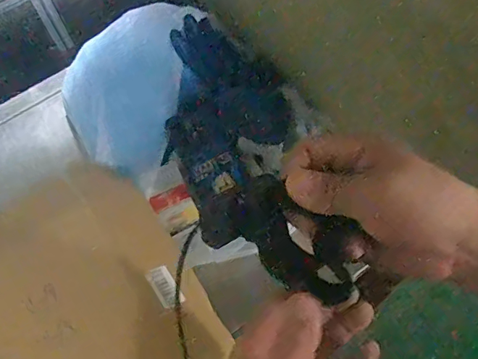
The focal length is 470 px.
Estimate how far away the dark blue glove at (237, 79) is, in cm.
69.1
